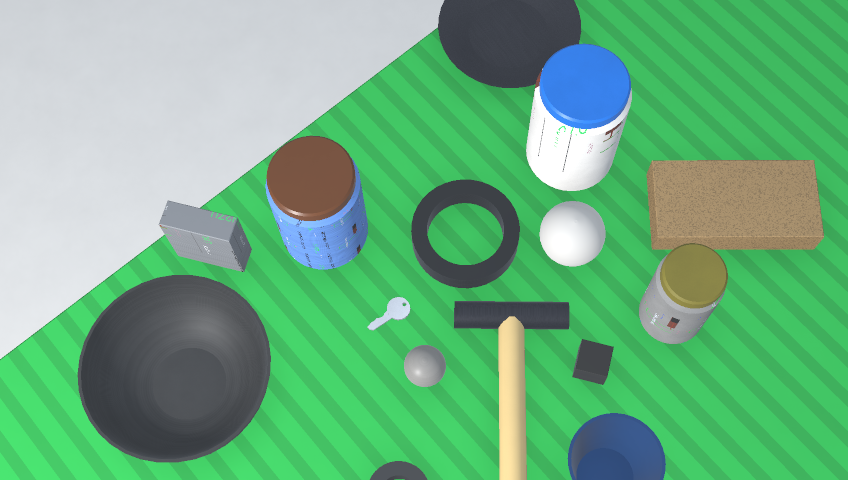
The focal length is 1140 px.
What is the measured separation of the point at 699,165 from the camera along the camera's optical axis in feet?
3.715

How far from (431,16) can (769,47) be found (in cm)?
88.6

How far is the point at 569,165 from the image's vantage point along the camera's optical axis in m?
1.101

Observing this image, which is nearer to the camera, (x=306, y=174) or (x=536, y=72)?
(x=306, y=174)

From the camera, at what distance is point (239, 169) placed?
6.260 ft

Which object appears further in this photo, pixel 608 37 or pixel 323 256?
pixel 608 37

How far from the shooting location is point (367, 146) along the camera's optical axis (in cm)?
118.6

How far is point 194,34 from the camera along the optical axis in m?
2.004

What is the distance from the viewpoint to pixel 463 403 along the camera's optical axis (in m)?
1.086

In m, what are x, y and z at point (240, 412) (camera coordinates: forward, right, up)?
(1.065, -0.171, -0.161)

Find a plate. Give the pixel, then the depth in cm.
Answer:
(506, 37), 122.5 cm

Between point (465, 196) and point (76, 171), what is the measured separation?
0.992 metres

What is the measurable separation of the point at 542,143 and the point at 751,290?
254mm

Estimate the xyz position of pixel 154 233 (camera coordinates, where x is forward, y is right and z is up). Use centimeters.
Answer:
(186.9, -44.1, 1.1)

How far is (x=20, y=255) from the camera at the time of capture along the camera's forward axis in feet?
6.100

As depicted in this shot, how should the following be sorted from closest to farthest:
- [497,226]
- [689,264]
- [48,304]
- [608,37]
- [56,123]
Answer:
[689,264], [497,226], [608,37], [48,304], [56,123]

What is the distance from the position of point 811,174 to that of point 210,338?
611 mm

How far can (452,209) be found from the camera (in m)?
1.158

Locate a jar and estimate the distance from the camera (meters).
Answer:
(578, 116), 1.026 meters
